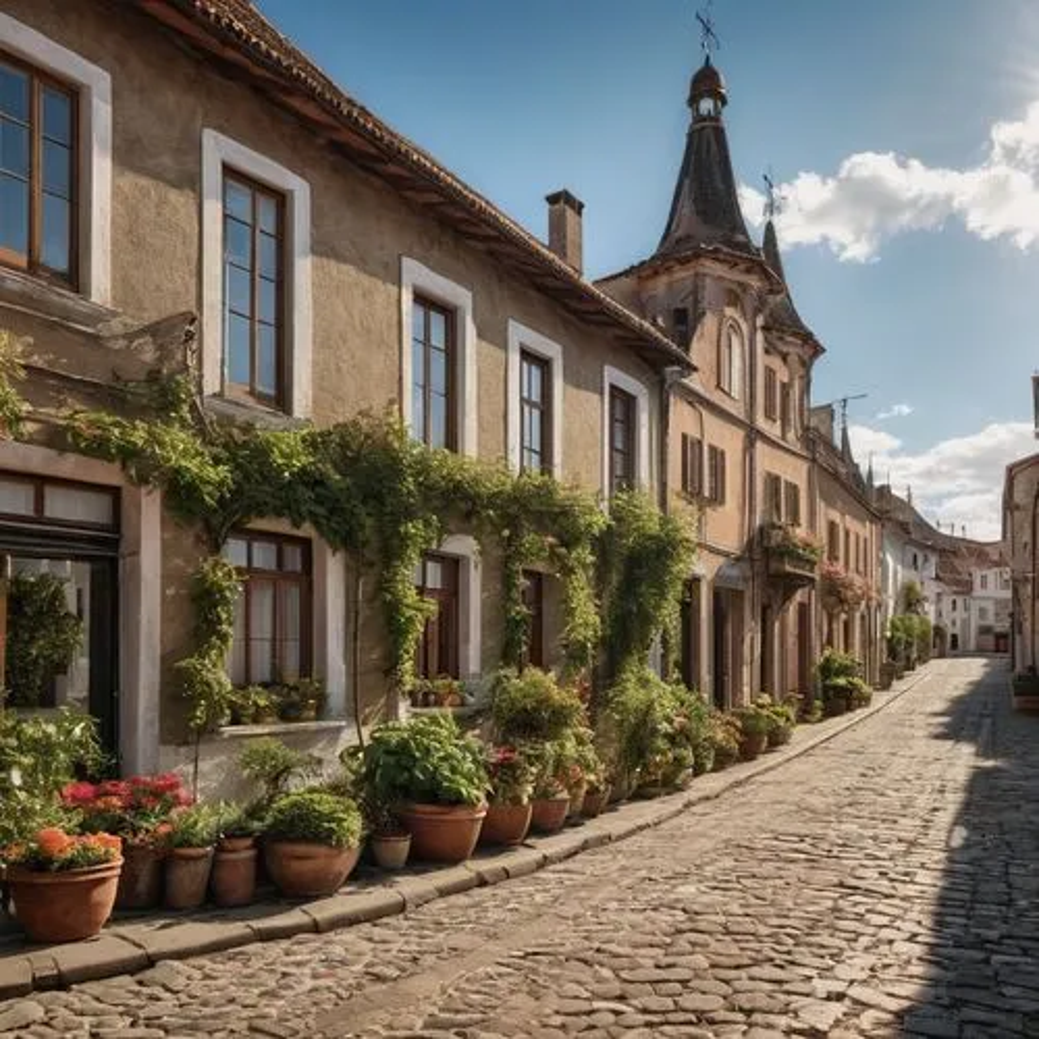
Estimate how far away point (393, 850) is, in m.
9.109
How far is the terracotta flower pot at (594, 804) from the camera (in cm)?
1214.8
